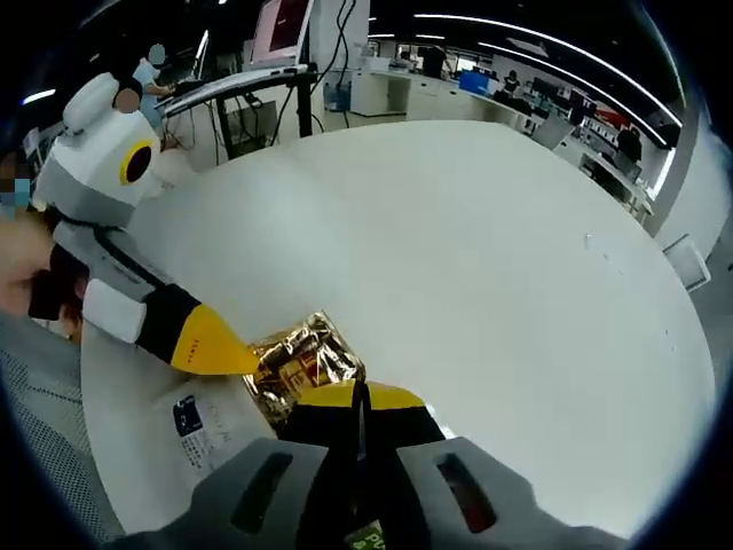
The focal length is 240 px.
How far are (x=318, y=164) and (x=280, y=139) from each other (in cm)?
168.5

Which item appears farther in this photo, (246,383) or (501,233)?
(501,233)

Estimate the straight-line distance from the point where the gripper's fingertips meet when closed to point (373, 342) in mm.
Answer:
23

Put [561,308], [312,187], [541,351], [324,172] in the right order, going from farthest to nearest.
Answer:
1. [324,172]
2. [312,187]
3. [561,308]
4. [541,351]

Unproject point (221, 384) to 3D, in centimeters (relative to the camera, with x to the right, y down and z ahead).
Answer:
(-8.5, 6.5, 11.7)

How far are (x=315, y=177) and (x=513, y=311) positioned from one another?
25.4cm

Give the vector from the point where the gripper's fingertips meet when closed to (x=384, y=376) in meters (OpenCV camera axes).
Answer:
(0.001, 0.002, 0.002)

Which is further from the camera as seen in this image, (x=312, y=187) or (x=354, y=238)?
(x=312, y=187)

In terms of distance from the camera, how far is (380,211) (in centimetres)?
23.0

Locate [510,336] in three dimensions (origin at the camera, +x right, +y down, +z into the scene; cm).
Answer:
(10.5, 4.3, 14.7)

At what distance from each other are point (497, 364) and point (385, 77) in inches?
144.17

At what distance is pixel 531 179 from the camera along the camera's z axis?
0.343 metres

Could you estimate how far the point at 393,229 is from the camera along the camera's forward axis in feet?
0.696

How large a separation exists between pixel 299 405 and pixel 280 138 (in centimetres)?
197.4

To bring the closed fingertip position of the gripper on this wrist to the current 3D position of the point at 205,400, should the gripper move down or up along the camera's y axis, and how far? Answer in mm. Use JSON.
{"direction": "down", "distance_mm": 19}

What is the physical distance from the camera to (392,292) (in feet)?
0.551

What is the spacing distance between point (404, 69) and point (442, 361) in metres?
4.185

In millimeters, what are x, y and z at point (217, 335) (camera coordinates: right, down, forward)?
(-70, 28, 99)

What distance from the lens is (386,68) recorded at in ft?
7.848

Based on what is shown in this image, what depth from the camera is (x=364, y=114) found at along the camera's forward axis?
287.7 centimetres

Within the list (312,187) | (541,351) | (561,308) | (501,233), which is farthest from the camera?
(312,187)

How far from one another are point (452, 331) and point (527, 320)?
0.069 m

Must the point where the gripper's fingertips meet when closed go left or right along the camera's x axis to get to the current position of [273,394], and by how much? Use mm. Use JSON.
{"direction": "left", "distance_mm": 62}

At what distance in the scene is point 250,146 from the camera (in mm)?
1901

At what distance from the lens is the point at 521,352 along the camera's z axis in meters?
0.138

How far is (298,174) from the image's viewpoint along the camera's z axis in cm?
27.6

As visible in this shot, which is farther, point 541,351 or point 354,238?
point 354,238
